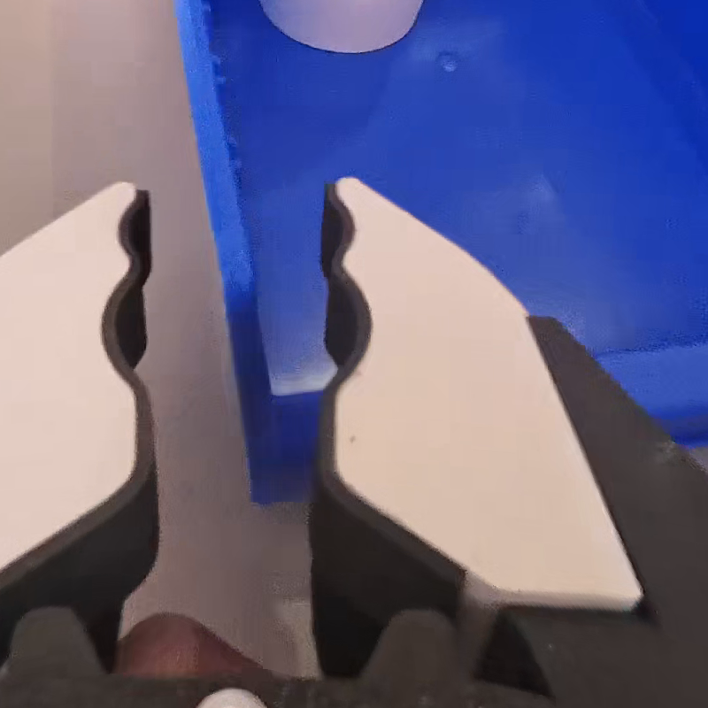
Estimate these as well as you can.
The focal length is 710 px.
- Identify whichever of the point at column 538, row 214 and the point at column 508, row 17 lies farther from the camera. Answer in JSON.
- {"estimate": "point at column 508, row 17"}
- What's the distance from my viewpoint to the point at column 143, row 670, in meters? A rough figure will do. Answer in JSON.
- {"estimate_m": 0.16}
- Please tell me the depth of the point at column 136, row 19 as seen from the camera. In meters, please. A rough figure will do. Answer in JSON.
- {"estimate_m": 0.24}
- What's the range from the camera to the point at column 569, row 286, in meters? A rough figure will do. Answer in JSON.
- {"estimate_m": 0.23}
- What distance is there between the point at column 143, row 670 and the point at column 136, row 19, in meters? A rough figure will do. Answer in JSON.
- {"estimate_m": 0.21}
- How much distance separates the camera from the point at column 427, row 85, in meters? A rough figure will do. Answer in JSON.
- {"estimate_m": 0.25}
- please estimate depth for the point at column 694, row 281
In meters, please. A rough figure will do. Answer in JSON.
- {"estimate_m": 0.24}
